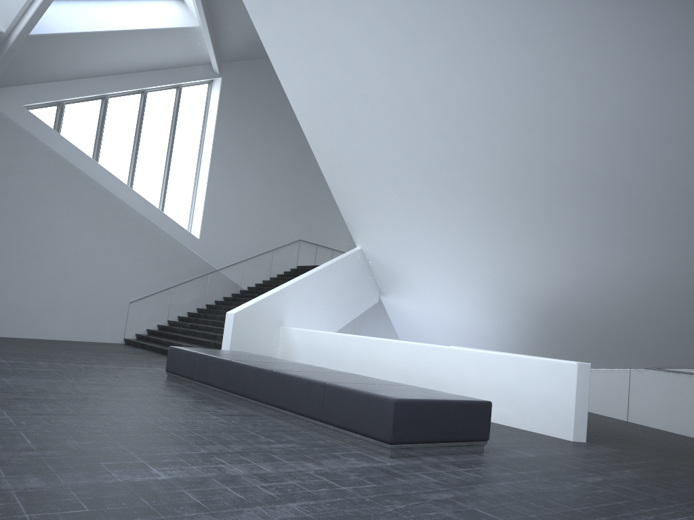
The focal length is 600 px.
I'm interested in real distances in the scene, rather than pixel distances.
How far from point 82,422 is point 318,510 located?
311 cm

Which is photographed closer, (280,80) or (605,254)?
(605,254)

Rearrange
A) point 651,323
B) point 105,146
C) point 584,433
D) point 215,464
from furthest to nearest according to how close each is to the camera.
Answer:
1. point 105,146
2. point 651,323
3. point 584,433
4. point 215,464

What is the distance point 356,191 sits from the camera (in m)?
15.9

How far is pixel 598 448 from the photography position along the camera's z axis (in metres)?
7.90

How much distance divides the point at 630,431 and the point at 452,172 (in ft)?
18.6

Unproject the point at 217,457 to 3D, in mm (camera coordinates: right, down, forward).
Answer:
(-1082, 1655, 5036)

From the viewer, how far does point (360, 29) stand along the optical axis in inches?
429

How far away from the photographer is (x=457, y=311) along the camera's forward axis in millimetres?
16354

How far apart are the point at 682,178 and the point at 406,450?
5.33m

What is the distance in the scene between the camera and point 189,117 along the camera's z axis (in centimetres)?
2104

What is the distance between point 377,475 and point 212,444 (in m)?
1.57

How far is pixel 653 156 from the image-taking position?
26.7ft

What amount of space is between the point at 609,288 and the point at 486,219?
270 cm

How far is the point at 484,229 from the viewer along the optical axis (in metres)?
12.5

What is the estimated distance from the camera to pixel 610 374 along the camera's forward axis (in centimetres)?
1262

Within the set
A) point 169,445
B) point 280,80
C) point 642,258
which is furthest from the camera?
point 280,80

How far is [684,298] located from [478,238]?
4364mm

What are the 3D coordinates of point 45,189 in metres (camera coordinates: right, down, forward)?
(-8.26, -1.92, 16.44)

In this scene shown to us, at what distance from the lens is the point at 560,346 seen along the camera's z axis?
13.5m

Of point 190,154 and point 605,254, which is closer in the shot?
point 605,254

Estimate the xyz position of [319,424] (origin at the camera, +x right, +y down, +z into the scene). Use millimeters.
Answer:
(-305, 1829, 6689)

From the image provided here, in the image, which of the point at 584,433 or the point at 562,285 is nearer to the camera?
the point at 584,433
